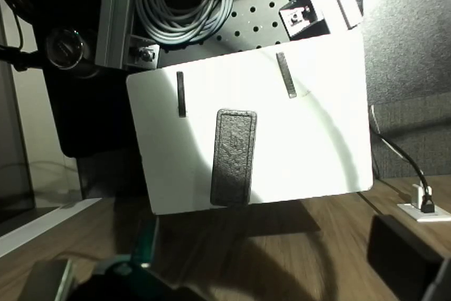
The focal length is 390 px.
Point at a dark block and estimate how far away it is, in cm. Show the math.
Position in the image: (234, 159)
Edges: (229, 206), (237, 110)
Size in pixels = sqrt((237 - 229)**2 + (206 - 110)**2) = 96 px
Actual size ~ 12.5 cm
Depth = focal length * actual size / size in pixels = 390 * 12.5 / 96 = 50.8 cm
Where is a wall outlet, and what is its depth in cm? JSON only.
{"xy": [442, 215], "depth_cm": 92.4}
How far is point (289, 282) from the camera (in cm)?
65.1
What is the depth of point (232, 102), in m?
0.509
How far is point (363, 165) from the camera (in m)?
0.489
